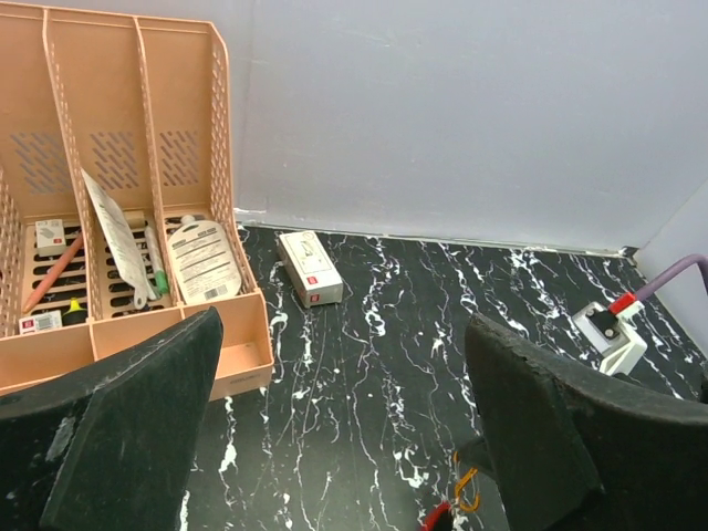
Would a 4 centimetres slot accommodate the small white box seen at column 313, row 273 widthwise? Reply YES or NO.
NO.
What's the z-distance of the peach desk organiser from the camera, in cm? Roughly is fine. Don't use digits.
Fifty-one centimetres.
